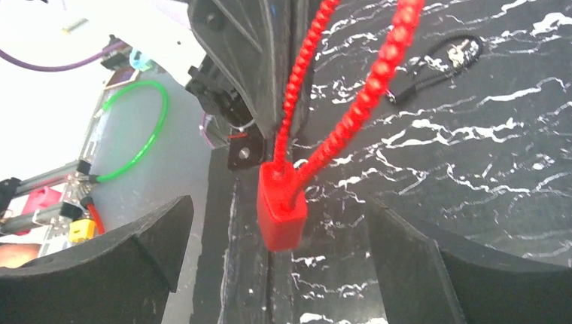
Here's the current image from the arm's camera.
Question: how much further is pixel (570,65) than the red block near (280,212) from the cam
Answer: Taking the red block near (280,212) as the reference, pixel (570,65) is farther away by 227 millimetres.

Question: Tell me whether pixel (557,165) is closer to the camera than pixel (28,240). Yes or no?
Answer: yes

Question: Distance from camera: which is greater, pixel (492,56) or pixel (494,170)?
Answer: Of pixel (492,56) and pixel (494,170), the one with the larger depth is pixel (492,56).

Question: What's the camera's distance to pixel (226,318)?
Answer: Judging by eye, pixel (226,318) is 421 millimetres from the camera.

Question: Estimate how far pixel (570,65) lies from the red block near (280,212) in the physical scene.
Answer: The actual distance between the red block near (280,212) and pixel (570,65) is close to 412 millimetres.

